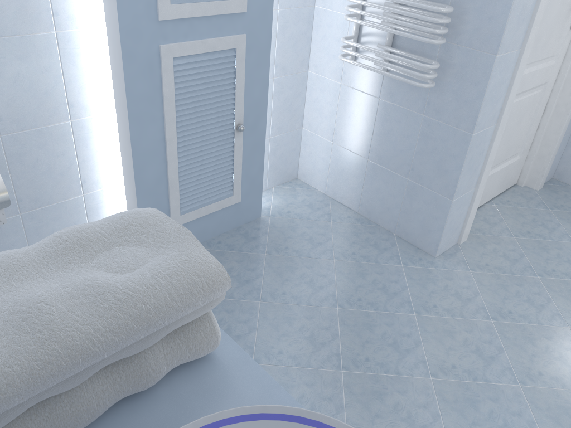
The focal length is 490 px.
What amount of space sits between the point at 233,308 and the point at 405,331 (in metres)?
0.71

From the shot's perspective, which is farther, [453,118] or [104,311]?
[453,118]

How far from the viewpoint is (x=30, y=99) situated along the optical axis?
5.83 ft

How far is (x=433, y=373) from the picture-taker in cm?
186

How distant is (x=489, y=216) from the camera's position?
2.85 m

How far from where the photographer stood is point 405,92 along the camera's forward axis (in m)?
2.29

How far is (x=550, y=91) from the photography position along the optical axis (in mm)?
2869

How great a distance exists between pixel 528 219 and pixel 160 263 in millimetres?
2723

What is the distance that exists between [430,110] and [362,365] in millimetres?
1159

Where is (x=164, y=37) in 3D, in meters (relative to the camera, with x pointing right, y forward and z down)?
(-0.44, 1.81, -0.65)

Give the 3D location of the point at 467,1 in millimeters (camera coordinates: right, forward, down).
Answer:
(715, 1949, -836)

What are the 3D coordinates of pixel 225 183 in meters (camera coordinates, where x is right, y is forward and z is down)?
(-0.29, 2.37, -0.15)

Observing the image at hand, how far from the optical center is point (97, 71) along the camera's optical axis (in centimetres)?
190

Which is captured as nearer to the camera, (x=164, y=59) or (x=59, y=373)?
(x=59, y=373)

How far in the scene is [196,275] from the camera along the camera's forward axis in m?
0.61

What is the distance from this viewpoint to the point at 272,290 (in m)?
2.18

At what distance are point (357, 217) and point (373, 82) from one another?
736mm

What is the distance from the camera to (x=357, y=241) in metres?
2.54

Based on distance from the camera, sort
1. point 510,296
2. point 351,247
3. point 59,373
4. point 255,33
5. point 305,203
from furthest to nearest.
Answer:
1. point 305,203
2. point 351,247
3. point 510,296
4. point 255,33
5. point 59,373

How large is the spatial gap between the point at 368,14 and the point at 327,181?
1.01 metres

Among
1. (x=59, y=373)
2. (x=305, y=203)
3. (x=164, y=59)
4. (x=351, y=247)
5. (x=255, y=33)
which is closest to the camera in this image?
(x=59, y=373)

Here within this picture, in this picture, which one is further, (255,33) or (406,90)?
(406,90)

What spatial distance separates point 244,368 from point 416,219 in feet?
6.41
